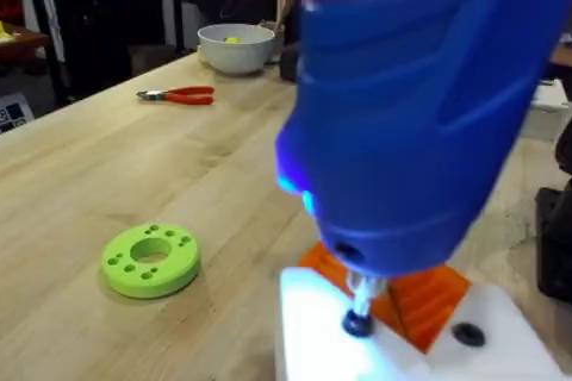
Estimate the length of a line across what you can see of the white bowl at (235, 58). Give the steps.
Real size: about 13.5 cm
Opposite edges: (201, 49), (272, 49)
Size in the image = 272 - 201 = 71 px
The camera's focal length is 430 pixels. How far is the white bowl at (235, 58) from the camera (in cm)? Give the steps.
Distance = focal length * real size / size in the image = 430 * 13.5 / 71 = 81.8 cm
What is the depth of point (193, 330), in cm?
35.5
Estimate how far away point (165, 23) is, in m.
2.381
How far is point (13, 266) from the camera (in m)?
0.409
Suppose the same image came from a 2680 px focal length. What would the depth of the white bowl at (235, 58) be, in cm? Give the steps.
Distance = focal length * real size / size in the image = 2680 * 13.5 / 71 = 509.6 cm
